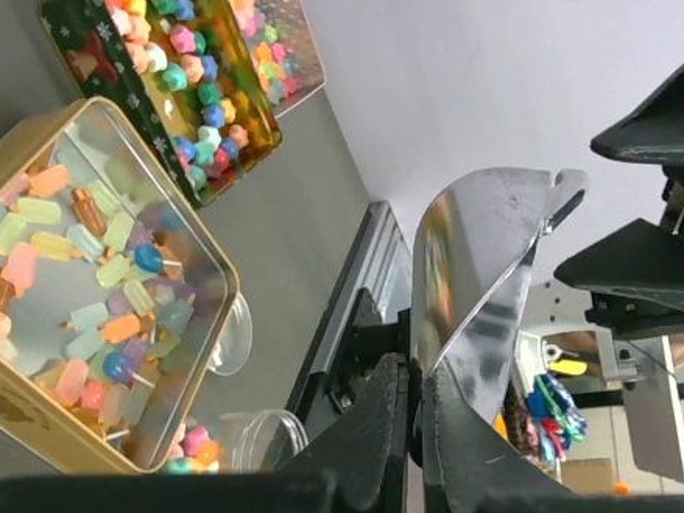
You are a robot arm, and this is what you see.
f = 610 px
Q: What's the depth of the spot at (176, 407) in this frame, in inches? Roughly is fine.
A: 17
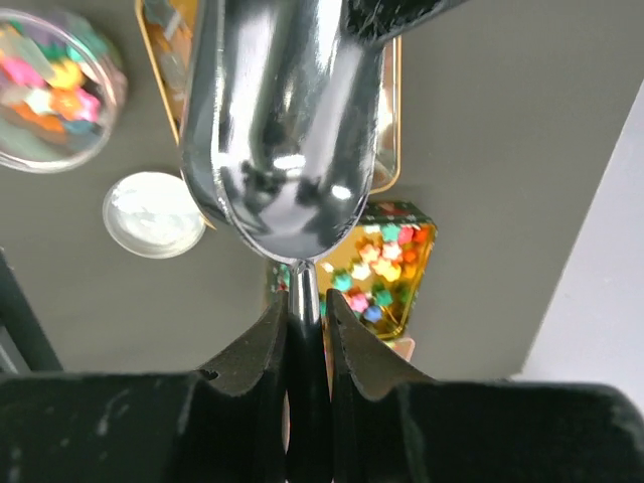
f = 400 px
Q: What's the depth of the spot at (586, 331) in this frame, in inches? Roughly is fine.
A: 24
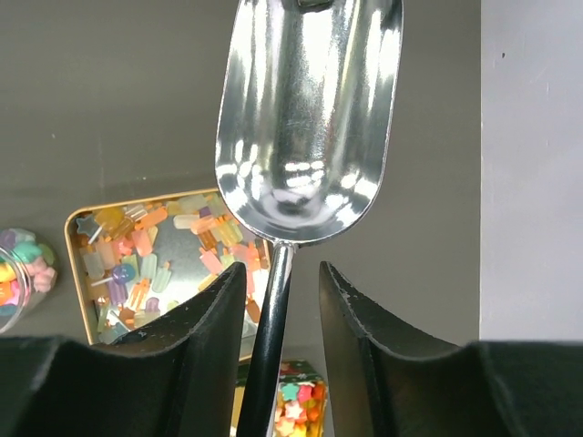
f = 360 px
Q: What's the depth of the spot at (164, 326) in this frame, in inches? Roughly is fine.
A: 3
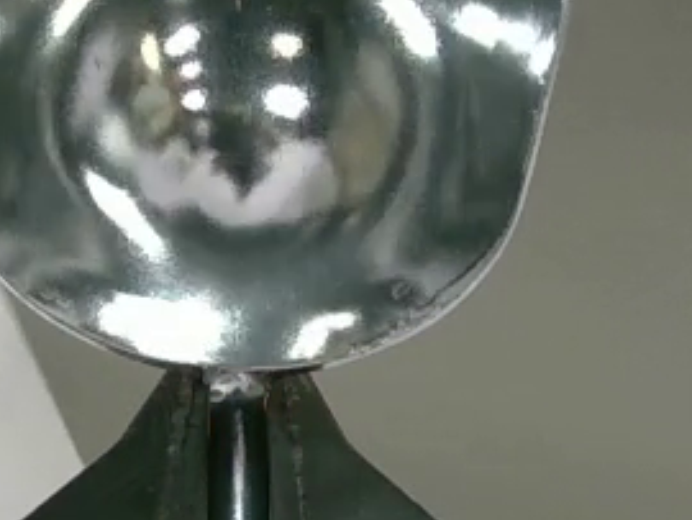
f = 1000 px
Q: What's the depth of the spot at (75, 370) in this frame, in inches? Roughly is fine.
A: 22
